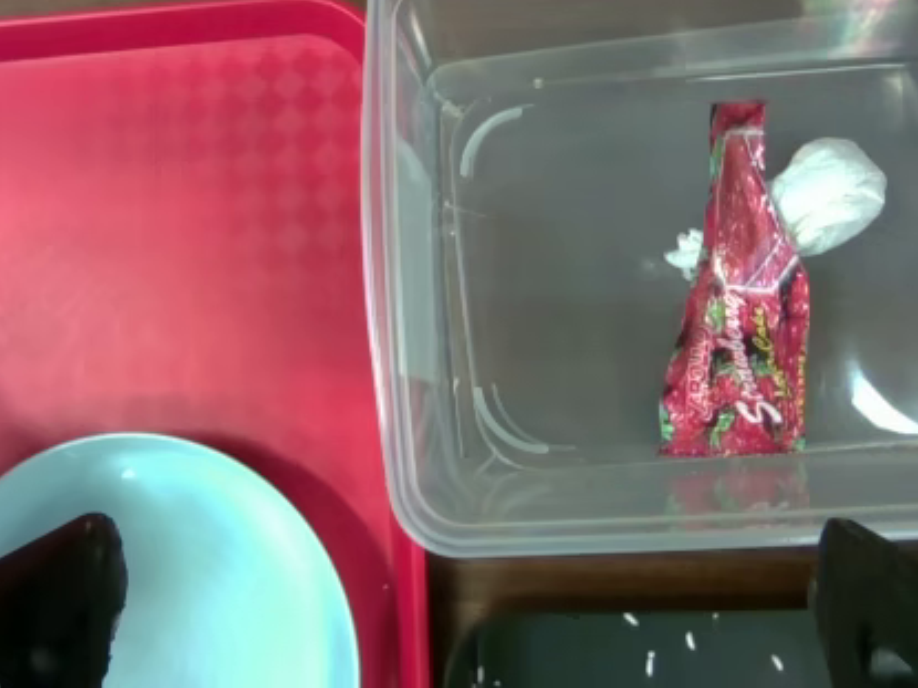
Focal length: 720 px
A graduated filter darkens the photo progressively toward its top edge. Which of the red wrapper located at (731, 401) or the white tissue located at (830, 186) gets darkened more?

the white tissue

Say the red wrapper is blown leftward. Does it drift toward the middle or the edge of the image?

the middle

